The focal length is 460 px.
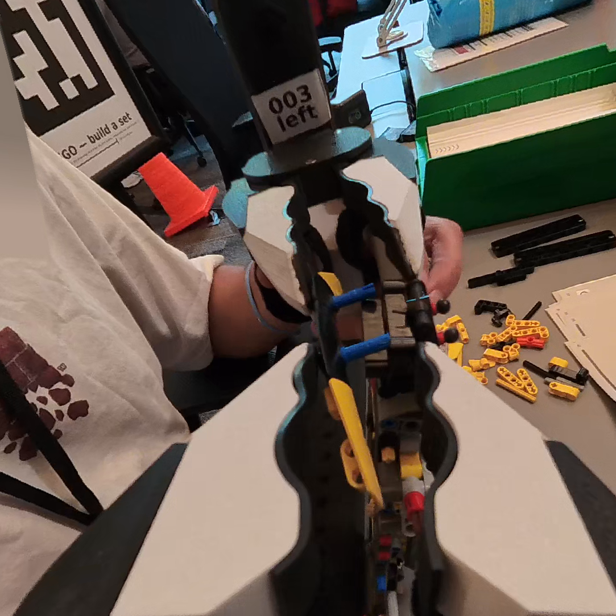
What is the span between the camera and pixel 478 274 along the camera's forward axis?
512 mm

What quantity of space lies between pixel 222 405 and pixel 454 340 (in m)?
0.28

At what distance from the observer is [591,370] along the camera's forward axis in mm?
353

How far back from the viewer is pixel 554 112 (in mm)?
650

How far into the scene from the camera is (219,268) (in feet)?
1.76

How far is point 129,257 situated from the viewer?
0.46 meters

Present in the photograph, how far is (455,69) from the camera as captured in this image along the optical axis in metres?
1.07

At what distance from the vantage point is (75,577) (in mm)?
67

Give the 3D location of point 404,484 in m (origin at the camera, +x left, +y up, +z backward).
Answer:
(-0.036, -0.065, -0.154)

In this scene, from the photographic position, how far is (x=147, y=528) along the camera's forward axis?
0.244ft

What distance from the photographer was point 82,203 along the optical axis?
43.4 cm

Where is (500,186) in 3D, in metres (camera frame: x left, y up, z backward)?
(-0.227, 0.132, -0.537)

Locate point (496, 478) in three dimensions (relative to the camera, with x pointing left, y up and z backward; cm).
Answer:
(-3.5, -3.2, -7.6)
